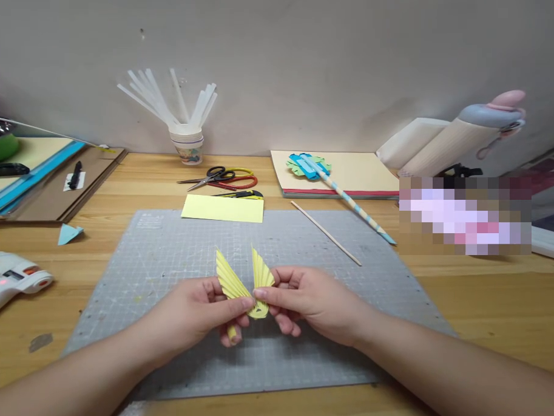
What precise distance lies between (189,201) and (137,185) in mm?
142

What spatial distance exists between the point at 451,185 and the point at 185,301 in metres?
0.691

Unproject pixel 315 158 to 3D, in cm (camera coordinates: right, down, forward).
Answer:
(8.8, -15.8, 48.4)

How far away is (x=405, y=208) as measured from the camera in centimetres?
44.3

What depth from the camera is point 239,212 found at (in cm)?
34.9

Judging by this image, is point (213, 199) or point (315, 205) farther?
point (315, 205)

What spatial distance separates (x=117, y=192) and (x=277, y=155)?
0.389 metres

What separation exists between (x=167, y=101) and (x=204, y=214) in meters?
0.314

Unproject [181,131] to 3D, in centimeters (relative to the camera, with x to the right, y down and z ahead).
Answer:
(-19.6, -20.8, 36.8)

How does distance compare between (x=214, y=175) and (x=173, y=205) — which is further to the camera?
(x=214, y=175)

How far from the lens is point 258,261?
0.224m

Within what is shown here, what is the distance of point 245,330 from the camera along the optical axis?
0.223 meters

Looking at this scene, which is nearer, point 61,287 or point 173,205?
point 61,287

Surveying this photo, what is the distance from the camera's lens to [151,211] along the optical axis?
1.048 feet

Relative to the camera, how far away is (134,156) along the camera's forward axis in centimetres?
43.9

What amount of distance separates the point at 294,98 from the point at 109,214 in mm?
476

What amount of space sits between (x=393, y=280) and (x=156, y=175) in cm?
51.1

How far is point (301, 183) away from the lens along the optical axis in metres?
0.437

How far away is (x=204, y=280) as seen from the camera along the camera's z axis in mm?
196

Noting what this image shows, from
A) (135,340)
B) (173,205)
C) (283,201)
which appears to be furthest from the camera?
(283,201)

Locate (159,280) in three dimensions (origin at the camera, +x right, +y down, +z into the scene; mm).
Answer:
(-160, 132, 238)

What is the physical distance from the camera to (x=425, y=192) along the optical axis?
430 millimetres

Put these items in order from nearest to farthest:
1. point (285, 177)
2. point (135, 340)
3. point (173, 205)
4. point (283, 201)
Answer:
1. point (135, 340)
2. point (173, 205)
3. point (283, 201)
4. point (285, 177)
